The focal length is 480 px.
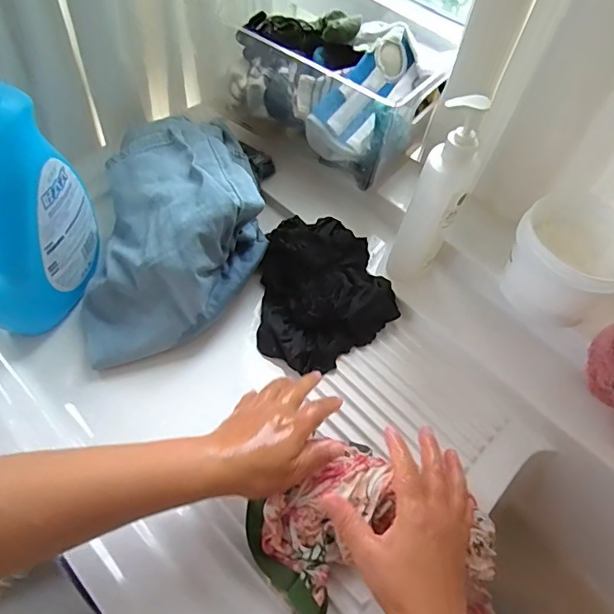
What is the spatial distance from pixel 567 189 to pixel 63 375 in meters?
0.618

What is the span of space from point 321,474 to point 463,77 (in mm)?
477

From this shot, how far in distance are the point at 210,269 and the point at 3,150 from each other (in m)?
0.215

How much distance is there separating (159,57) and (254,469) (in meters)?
0.598

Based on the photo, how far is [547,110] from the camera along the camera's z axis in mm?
526

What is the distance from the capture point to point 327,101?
2.094 ft

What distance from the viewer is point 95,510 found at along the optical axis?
0.336 m

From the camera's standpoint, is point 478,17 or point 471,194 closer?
point 478,17

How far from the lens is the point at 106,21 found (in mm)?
591

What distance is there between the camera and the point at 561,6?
0.454m

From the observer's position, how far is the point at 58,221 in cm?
48.7

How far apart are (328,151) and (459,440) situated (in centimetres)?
40.6

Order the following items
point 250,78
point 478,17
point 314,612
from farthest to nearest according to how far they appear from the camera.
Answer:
point 250,78 → point 478,17 → point 314,612

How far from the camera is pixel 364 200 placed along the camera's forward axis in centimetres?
74.8

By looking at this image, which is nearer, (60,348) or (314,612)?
(314,612)

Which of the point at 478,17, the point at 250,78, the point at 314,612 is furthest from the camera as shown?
the point at 250,78

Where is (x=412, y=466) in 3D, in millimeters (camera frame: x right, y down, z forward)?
(86, 131, 396)

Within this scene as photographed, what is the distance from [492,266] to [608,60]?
0.789 ft

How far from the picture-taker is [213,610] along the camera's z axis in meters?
0.406

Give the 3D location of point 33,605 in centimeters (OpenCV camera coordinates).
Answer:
(-67.3, 73.4, 118.9)

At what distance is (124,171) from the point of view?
612 mm

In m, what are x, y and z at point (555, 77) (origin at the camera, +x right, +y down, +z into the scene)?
(0.256, -0.237, 0.498)
